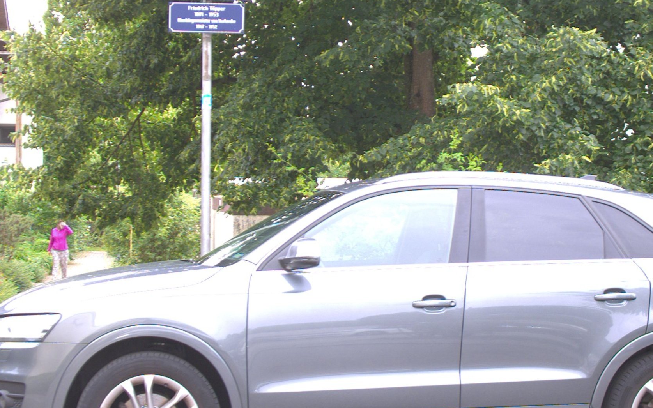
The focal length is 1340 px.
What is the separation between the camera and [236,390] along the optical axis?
6.29m

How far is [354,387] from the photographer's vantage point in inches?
250

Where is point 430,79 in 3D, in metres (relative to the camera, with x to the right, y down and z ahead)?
(1.01, -1.20, 12.89)

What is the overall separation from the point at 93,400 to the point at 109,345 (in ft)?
0.97

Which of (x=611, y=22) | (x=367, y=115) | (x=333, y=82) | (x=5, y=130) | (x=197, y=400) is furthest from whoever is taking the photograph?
(x=5, y=130)

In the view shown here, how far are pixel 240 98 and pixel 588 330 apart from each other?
8.50 metres

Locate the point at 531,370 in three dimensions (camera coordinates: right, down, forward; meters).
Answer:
(0.99, 0.80, 6.47)

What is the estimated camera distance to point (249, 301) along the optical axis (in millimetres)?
6375

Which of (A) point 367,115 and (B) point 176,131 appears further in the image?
(B) point 176,131

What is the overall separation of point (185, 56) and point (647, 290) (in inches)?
327

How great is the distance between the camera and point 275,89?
40.2ft

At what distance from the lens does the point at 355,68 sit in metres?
10.4

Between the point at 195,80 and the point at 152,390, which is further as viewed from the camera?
the point at 195,80

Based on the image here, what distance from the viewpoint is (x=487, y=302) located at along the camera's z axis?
647cm

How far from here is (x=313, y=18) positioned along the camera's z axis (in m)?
13.5

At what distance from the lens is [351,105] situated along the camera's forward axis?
12.4m

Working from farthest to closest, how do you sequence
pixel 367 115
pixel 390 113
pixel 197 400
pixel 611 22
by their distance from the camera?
1. pixel 390 113
2. pixel 367 115
3. pixel 611 22
4. pixel 197 400

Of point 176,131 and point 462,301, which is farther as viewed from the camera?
point 176,131

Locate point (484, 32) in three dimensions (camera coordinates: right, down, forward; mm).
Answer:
(1151, -1239, 9719)

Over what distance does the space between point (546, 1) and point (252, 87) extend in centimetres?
294

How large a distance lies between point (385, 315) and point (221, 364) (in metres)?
0.81

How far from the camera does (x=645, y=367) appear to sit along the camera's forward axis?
6810 mm

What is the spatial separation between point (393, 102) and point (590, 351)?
6986 mm
